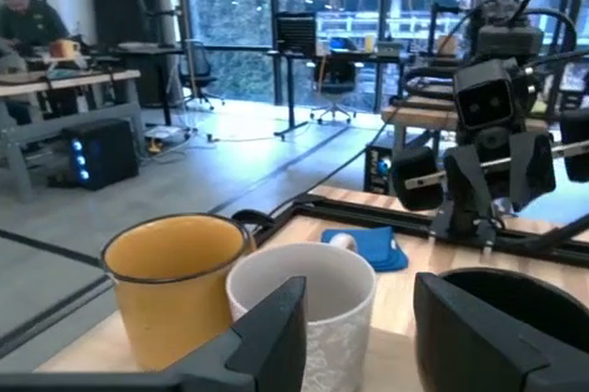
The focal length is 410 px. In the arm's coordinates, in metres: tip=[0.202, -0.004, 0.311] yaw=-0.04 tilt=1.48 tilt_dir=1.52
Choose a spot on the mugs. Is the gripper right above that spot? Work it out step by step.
Mugs: pixel (337, 348)
Where the gripper would land: below the picture
Offset right in the picture ≈ 0.008 m
Offset up in the picture ≈ 0.110 m
Picture right, in the arm's axes = (cos(yaw), sin(yaw)) = (cos(-0.04), sin(-0.04)) = (0.999, -0.040)
Picture up, in the arm's axes = (-sin(yaw), cos(yaw)) = (0.040, 0.999)
Move = offset right × picture right + offset up × picture up = 0.008 × (0.999, -0.040) + 0.110 × (0.040, 0.999) = (0.012, 0.110) m
Goal = tip + move = (0.202, -0.004) + (0.012, 0.110) = (0.214, 0.106) m
Distance to move = √(0.012² + 0.110²) = 0.111 m
Lined up (within 0.02 m)? 0.111 ≥ 0.02, so no
